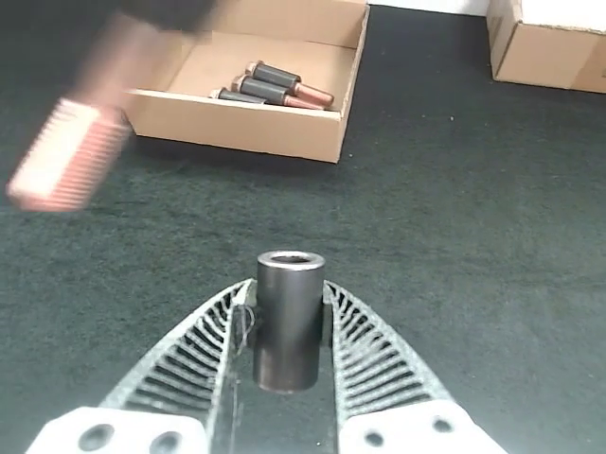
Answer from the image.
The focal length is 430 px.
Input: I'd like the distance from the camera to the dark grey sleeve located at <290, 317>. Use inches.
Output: 4.7 in
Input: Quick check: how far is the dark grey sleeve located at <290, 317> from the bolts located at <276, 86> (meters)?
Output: 0.257 m
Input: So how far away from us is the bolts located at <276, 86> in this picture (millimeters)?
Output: 337 mm
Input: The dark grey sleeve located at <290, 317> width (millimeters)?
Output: 20 mm
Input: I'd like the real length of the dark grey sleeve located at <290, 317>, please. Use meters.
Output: 0.042 m
